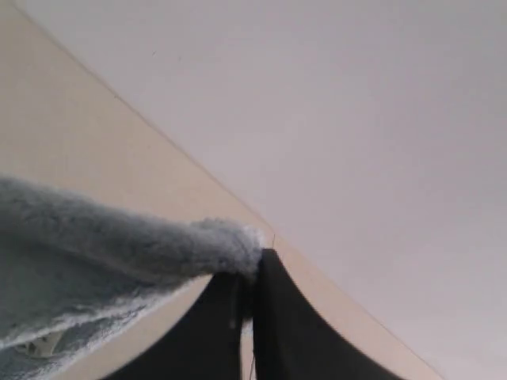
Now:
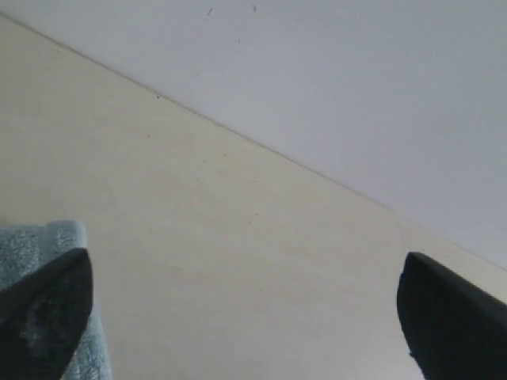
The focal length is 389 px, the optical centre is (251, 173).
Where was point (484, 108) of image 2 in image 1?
[318, 162]
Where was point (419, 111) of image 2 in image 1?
[277, 153]
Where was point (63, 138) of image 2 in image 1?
[39, 106]
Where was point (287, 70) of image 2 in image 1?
[193, 105]
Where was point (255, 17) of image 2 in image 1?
[174, 68]
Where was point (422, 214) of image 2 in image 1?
[291, 238]
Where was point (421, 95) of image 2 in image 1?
[277, 143]
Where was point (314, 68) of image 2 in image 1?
[210, 108]
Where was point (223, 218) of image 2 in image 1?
[126, 183]
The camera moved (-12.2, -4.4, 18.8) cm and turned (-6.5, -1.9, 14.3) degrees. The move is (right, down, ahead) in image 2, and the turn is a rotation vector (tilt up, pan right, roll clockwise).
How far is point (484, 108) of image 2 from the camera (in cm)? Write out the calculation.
Match in image 1: (318, 162)
Lens distortion: small
With the camera's turn undone = (318, 162) rotated by (6.5, 1.9, -14.3) degrees = (322, 100)
Parallax in x = 322 - 484 = -162 px
Pixels from centre = 322 - 251 = 71 px
Depth = (focal length × move right - pixels from centre × move ahead) / parallax = (389 × (-12.2) - 71 × 18.8) / (-162) = (-4745.8 - 1334.8) / (-162) = -6080.6 / (-162) = 37.5 cm
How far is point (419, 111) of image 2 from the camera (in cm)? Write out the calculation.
Match in image 1: (277, 153)
Lens distortion: small
With the camera's turn undone = (277, 153) rotated by (6.5, 1.9, -14.3) degrees = (279, 101)
Parallax in x = 279 - 419 = -140 px
Pixels from centre = 279 - 251 = 28 px
Depth = (focal length × move right - pixels from centre × move ahead) / parallax = (389 × (-12.2) - 28 × 18.8) / (-140) = (-4745.8 - 526.4) / (-140) = -5272.2 / (-140) = 37.7 cm
